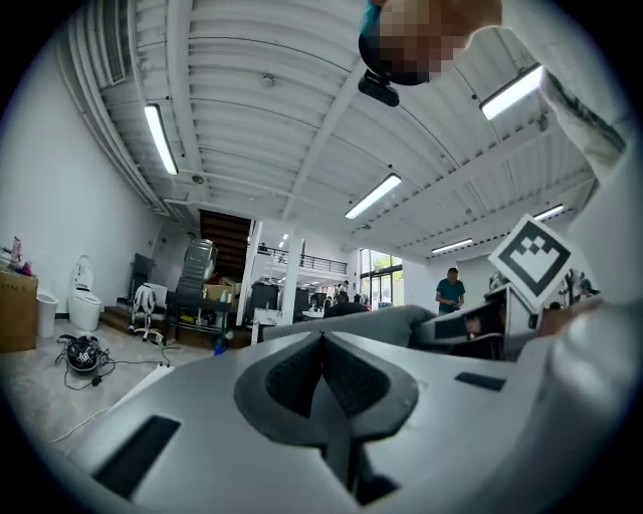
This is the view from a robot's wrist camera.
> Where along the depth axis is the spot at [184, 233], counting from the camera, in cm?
367.7 cm
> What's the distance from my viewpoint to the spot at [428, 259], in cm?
503.1 cm
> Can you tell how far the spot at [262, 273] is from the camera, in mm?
4230 mm
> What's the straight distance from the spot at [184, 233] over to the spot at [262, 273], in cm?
279.1 cm
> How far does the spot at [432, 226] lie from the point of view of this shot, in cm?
323.8 cm
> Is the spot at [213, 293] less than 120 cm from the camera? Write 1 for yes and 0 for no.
0
